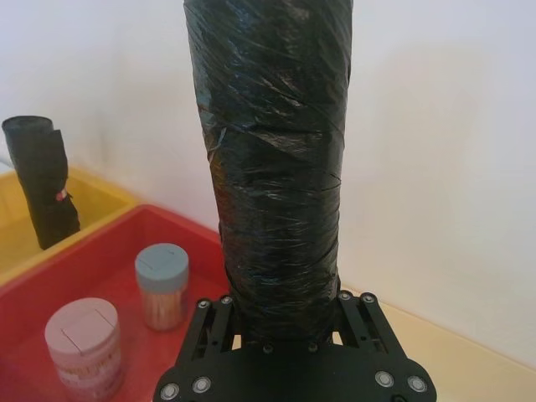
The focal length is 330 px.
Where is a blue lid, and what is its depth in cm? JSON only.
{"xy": [161, 263], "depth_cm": 31.4}
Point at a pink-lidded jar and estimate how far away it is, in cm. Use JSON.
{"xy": [82, 335], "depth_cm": 24.3}
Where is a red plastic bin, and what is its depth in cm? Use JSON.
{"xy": [95, 268], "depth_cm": 36.3}
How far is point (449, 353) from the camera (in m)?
0.302
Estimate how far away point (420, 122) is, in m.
0.249
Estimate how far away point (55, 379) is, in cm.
29.0
